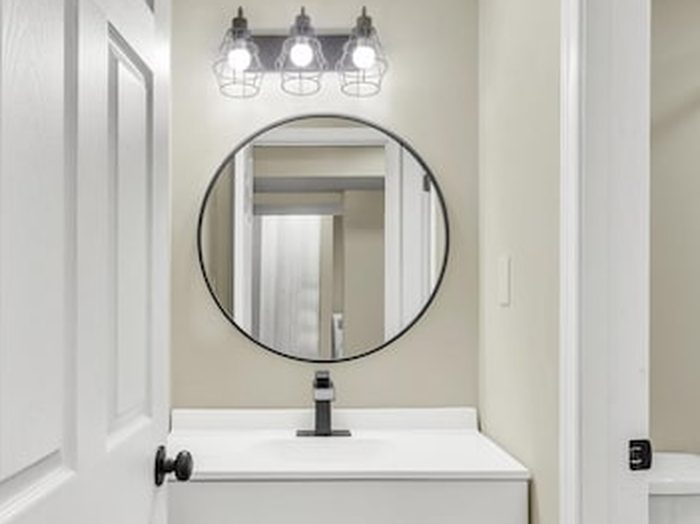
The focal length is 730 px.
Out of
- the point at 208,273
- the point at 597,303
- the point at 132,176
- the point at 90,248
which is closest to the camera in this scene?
the point at 90,248

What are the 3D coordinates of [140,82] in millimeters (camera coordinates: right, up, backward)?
(-325, 276, -1136)

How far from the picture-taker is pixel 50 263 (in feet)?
2.46

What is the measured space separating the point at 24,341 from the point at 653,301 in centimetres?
208

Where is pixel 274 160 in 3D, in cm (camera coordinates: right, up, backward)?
(-25, 33, -242)

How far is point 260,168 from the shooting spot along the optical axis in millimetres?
2410

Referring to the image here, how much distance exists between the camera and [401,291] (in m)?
2.41

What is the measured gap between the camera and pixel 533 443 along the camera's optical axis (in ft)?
5.83

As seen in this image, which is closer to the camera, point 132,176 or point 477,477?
point 132,176

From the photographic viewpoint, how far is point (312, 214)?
7.92ft

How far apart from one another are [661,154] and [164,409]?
180 cm

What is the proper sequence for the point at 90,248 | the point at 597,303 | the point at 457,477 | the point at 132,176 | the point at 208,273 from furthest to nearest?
the point at 208,273, the point at 457,477, the point at 597,303, the point at 132,176, the point at 90,248

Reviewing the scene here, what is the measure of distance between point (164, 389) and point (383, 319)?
122 cm

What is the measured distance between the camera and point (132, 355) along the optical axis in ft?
3.54

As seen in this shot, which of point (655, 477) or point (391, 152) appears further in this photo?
point (391, 152)

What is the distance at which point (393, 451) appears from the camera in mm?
2099

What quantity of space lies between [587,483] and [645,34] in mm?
876

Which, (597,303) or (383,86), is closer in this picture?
(597,303)

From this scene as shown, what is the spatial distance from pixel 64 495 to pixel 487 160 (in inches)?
71.8

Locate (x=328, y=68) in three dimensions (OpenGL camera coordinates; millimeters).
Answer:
(-76, 624, -2435)

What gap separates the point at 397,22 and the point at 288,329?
1.06 m

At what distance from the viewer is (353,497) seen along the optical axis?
1.77 metres

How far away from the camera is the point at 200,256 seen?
7.80 ft
